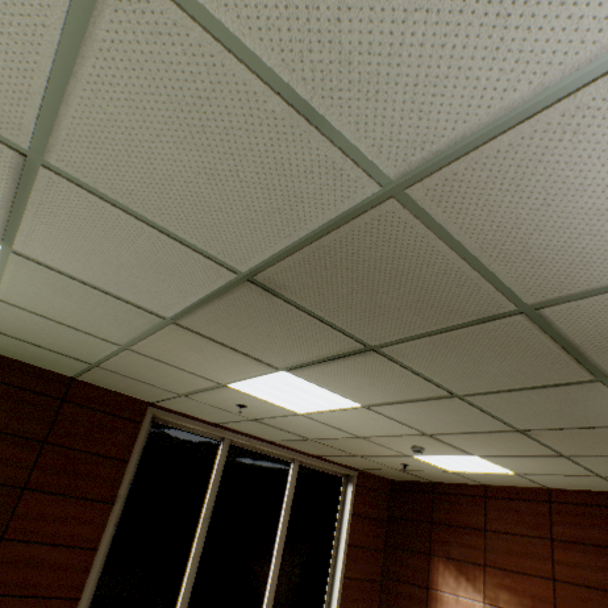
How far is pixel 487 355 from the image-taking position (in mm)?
2509

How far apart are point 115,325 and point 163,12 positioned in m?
2.56

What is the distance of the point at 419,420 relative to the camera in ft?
13.2

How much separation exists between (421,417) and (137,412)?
370 cm

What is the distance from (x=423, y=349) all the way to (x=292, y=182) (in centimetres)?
148

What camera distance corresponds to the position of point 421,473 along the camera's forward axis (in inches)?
266

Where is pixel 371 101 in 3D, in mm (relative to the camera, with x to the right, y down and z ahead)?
(197, -574, 1244)

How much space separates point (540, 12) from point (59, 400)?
5612mm

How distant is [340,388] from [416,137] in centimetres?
262

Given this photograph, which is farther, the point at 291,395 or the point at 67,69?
the point at 291,395

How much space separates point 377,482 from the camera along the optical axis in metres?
7.86

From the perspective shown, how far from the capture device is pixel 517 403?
10.2 feet

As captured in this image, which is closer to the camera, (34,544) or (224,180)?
(224,180)

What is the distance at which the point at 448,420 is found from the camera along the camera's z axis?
384cm

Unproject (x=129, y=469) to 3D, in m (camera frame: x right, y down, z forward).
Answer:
(-2.19, 2.09, 5.26)

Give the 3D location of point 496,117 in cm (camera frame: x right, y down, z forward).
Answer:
(54, -52, 120)

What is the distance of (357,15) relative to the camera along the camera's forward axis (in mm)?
1058

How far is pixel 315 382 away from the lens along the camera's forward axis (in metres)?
3.58

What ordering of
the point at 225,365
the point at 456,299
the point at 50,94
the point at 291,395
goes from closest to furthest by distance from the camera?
1. the point at 50,94
2. the point at 456,299
3. the point at 225,365
4. the point at 291,395

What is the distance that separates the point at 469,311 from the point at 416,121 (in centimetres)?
114

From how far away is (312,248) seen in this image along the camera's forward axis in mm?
1909

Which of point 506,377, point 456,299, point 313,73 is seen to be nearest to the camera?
point 313,73

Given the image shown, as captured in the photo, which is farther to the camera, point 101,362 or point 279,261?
point 101,362
